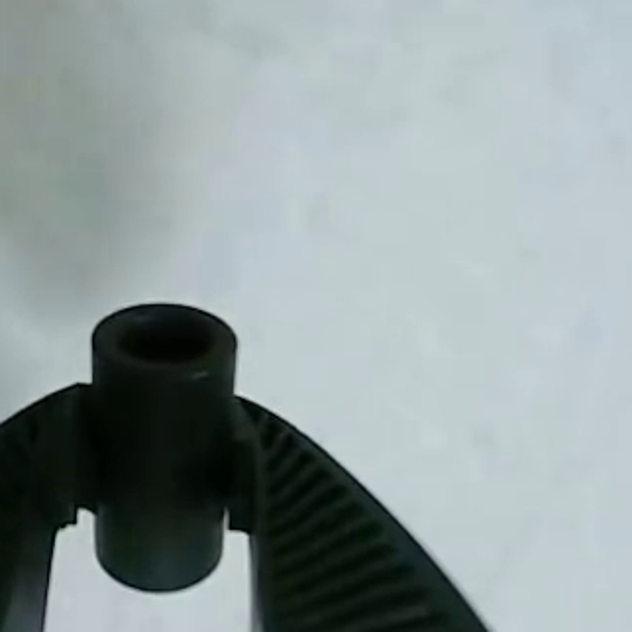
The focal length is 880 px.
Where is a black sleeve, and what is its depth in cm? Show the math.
Position in the image: (165, 483)
Edge pixels: (169, 592), (173, 305)
Size in pixels = sqrt((173 - 169)**2 + (592 - 305)**2) = 287 px
Real size ~ 4.1 cm
Distance from the camera = focal length * real size / size in pixels = 880 * 4.1 / 287 = 12.6 cm
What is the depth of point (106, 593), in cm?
16.7
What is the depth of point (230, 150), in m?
0.155
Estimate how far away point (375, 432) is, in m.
0.169
